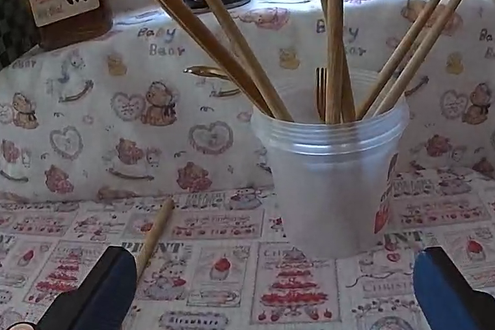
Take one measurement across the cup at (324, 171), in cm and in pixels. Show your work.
Physical size ~ 7.7 cm
Edges: (268, 162), (391, 183)
Apparent size = sqrt((391 - 268)**2 + (183 - 162)**2) = 125 px
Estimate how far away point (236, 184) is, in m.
0.341
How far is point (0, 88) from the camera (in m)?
0.288
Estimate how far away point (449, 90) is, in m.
0.297
